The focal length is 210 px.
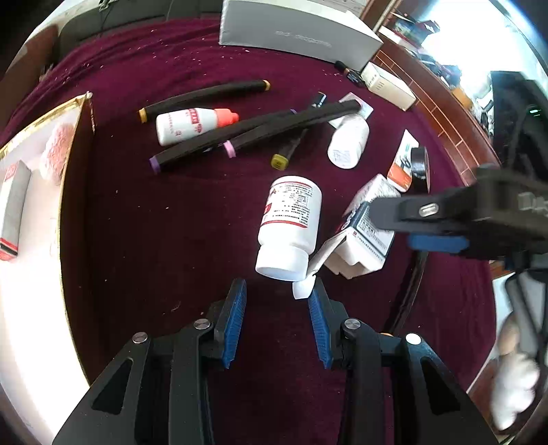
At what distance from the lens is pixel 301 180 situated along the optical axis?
13.5cm

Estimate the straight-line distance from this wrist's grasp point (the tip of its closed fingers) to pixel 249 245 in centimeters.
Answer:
3.2

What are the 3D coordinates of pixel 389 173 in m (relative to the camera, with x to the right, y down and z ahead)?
(0.125, -0.063, 0.199)

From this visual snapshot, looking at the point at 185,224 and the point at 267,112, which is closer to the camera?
the point at 185,224

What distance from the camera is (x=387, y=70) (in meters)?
0.78

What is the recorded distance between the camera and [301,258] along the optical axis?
4.54 inches

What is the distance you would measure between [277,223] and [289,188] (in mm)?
27

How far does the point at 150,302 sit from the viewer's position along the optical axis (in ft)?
0.35

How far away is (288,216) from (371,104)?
0.30 m

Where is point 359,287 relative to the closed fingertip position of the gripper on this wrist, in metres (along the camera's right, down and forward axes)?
(0.066, 0.008, 0.020)

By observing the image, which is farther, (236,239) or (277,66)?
(277,66)

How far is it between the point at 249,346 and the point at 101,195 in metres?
0.15

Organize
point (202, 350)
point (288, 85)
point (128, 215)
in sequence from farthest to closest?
point (288, 85) → point (128, 215) → point (202, 350)

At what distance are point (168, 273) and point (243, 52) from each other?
0.33 metres

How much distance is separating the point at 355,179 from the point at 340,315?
14.6cm

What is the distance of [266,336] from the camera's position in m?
0.12

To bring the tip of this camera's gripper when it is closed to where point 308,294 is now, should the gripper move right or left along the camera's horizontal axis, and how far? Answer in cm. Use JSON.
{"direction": "right", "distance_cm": 1.9}

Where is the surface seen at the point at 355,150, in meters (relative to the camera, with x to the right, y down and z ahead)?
(0.070, -0.072, 0.166)

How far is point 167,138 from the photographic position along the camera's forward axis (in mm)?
135

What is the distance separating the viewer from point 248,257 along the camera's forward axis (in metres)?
0.14

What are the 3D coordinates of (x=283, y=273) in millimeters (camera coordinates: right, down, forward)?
(4, 23, 115)

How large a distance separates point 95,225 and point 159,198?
0.06 metres

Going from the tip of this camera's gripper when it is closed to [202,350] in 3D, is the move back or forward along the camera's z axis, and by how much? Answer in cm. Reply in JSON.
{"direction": "back", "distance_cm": 6.7}

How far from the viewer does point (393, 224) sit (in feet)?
0.30

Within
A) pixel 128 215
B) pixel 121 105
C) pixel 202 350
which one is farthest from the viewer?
pixel 121 105

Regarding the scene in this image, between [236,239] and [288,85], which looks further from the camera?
[288,85]

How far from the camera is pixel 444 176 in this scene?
0.886 ft
